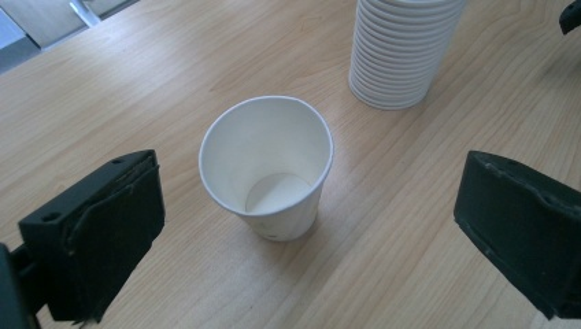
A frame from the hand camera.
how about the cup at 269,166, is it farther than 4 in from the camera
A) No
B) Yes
B
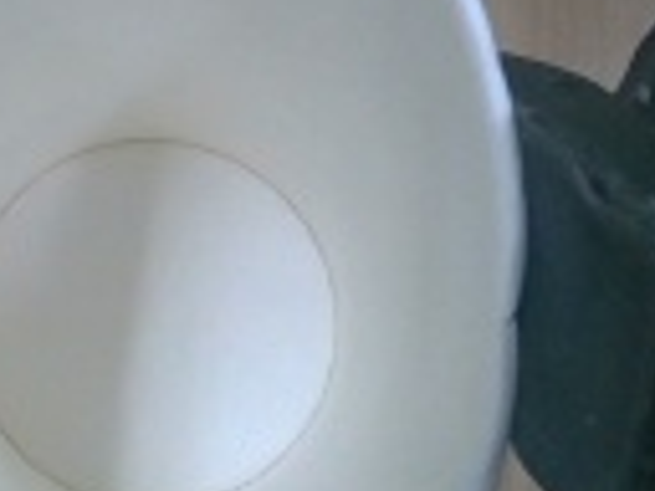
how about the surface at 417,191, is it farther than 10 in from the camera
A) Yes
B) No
B
